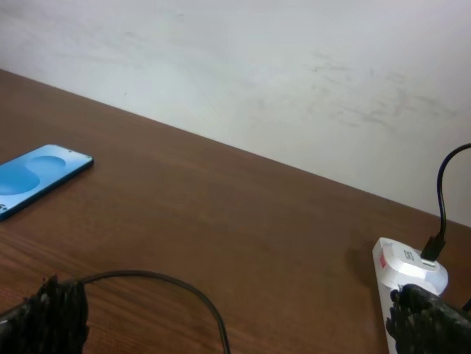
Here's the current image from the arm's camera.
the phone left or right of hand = left
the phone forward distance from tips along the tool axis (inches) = 9.5
